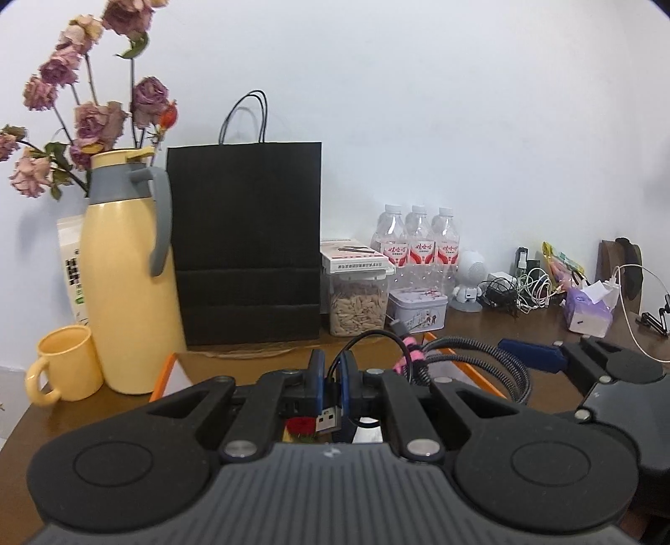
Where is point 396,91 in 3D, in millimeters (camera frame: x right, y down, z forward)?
(135, -398, 564)

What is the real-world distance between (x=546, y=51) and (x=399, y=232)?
2.620 ft

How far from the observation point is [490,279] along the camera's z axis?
698 mm

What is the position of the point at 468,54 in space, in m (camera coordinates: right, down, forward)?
(0.331, -0.550, 0.563)

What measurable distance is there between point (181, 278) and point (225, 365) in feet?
0.65

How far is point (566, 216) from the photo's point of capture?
76.1 centimetres

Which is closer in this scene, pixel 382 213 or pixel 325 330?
pixel 325 330

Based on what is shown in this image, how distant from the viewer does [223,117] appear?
509 millimetres

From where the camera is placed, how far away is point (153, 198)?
34.8 centimetres

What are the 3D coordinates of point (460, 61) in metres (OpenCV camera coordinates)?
(0.306, -0.522, 0.566)

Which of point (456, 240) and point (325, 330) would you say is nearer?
point (325, 330)

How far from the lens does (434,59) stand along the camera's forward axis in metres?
0.55

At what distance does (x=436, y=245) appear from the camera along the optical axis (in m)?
0.63

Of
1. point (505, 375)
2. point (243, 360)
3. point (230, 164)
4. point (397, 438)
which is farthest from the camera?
point (230, 164)

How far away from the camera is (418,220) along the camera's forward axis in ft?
2.07

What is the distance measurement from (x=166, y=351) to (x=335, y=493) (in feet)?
1.28

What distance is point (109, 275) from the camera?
30.1cm

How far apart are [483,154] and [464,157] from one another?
62 millimetres

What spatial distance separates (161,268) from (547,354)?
1.276 feet

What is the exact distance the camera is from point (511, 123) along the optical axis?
637mm

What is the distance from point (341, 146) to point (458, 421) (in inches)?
23.21

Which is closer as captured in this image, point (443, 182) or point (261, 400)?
point (261, 400)

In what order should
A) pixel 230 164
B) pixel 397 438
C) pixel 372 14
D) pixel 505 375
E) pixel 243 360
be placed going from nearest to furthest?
pixel 397 438
pixel 505 375
pixel 243 360
pixel 230 164
pixel 372 14
